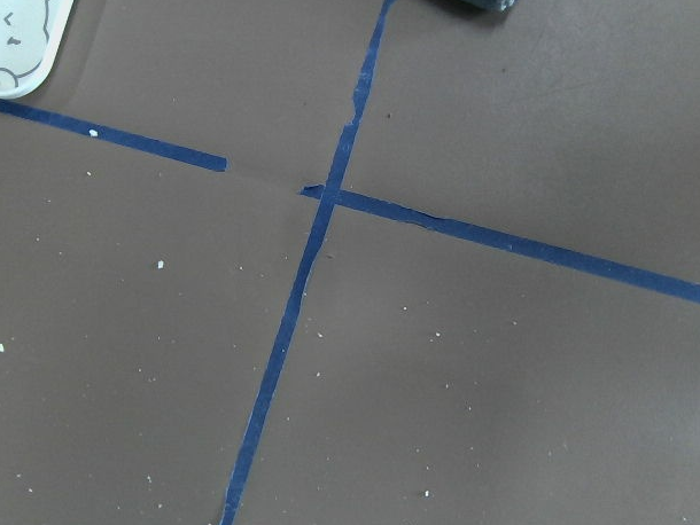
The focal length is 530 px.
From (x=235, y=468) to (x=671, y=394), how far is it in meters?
0.254

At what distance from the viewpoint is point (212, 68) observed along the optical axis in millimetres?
355

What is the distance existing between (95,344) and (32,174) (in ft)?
0.425

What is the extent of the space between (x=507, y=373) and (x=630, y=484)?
0.086m

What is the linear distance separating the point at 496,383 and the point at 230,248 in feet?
0.599

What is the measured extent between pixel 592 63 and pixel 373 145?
13.8cm

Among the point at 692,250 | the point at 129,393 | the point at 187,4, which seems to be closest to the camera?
the point at 692,250

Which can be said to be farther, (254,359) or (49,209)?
(49,209)

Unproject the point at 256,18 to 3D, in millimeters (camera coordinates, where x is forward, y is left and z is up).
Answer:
(354, 63, 163)

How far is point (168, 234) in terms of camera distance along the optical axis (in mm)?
348

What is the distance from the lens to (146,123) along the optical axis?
0.359m

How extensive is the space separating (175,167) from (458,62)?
195 millimetres

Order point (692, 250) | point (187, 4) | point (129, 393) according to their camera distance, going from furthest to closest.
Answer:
point (187, 4) > point (129, 393) > point (692, 250)

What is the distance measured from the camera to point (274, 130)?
0.343 m

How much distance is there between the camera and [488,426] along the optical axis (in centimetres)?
30.4

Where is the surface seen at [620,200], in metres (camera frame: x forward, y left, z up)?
(0.305, -0.155, 0.036)

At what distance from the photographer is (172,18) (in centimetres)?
36.4

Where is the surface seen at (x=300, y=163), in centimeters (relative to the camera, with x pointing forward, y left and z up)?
(33.8, 3.2, 6.3)

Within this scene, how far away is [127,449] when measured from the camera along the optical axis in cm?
33.7

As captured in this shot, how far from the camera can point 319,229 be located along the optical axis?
1.089ft

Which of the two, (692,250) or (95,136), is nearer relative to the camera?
(692,250)

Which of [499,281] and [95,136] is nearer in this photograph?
[499,281]

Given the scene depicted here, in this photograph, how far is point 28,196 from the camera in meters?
0.368
